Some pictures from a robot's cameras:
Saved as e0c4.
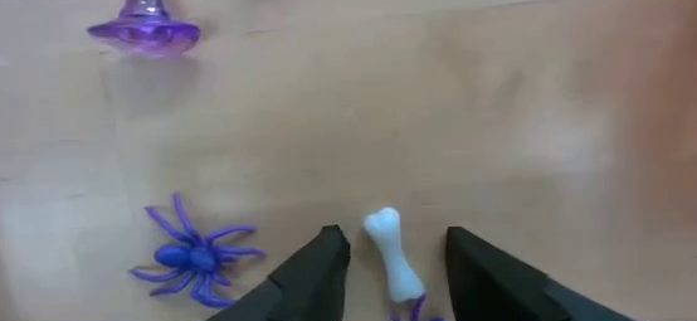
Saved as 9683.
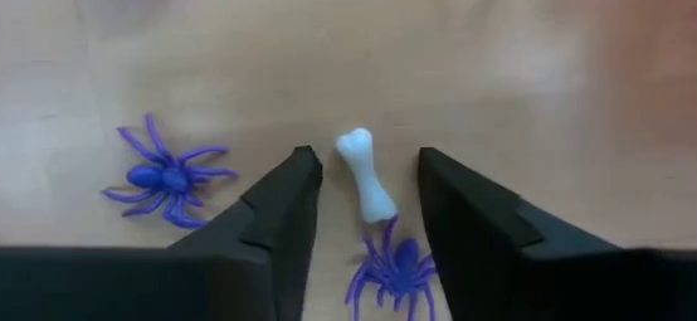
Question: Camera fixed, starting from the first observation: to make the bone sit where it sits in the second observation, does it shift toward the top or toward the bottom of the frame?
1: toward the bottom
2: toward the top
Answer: 2

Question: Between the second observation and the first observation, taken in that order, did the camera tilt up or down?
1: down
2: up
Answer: 2

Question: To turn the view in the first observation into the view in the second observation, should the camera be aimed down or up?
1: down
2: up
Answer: 1

